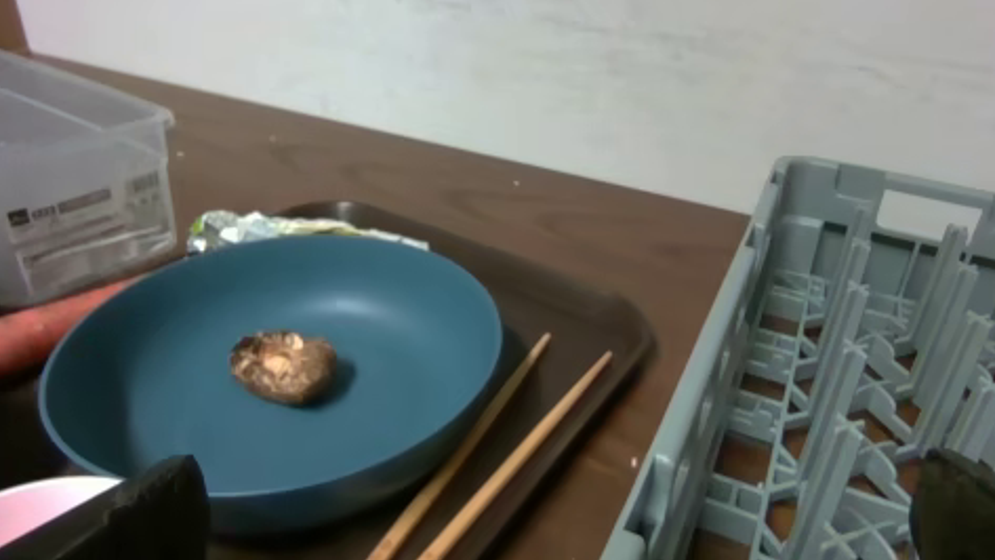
Could you estimate how far the carrot is from the fingertips of the gripper? Roughly is fine.
Answer:
38 cm
Distance from the end of the fingers to the bowl at (144, 401), please. Roughly is fine.
Answer:
32 cm
